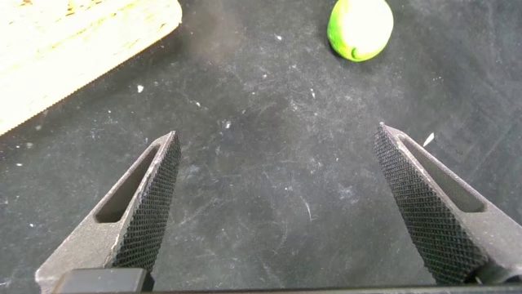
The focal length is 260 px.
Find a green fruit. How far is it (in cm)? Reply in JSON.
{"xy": [361, 19], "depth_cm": 25.6}
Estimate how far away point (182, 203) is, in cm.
23.5
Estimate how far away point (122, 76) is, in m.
0.252
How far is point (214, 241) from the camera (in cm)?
23.3
